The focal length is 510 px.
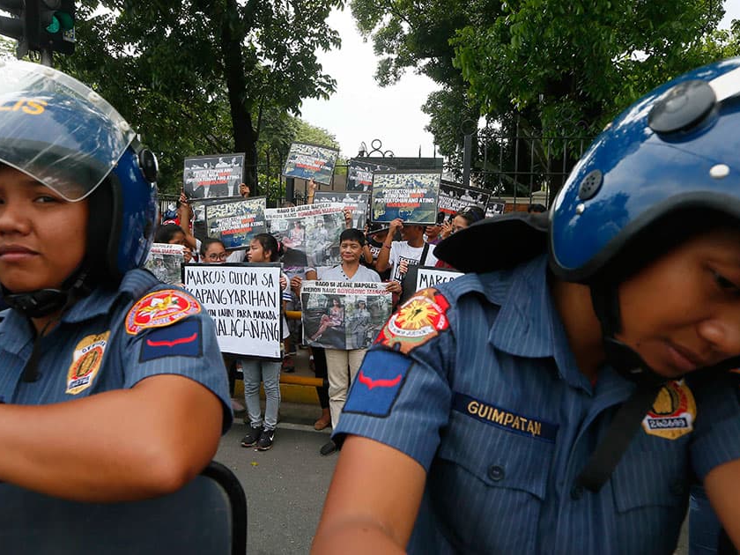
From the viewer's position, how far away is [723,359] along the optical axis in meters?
1.06

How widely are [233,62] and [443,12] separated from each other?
29.3ft

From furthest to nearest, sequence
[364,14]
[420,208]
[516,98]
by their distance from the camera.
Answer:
[364,14] > [516,98] > [420,208]

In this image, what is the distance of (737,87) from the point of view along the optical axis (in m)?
0.94

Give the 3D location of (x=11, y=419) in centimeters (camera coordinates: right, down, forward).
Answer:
(-67, 26, 92)

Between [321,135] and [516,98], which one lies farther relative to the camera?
[321,135]

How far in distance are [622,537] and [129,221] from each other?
145 cm

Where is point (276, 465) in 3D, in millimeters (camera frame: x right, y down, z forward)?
(-815, 1629, 4385)

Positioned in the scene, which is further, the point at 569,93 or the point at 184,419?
the point at 569,93

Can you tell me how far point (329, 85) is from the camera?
38.7ft

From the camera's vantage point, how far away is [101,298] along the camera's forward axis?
53.2 inches

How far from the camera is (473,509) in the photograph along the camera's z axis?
112 cm

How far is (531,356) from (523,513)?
0.33 meters

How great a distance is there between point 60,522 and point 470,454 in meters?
0.87

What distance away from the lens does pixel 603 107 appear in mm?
8447

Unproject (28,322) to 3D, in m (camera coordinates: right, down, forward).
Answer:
(-0.95, 0.13, 1.37)

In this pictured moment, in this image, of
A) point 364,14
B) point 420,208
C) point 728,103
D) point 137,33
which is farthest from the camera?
point 364,14

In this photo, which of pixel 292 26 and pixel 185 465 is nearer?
pixel 185 465

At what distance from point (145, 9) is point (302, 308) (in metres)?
8.22

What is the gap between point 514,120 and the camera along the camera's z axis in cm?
1497

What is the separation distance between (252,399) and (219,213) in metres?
2.43

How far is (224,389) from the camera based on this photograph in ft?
3.87

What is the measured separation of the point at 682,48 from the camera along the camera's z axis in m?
7.81
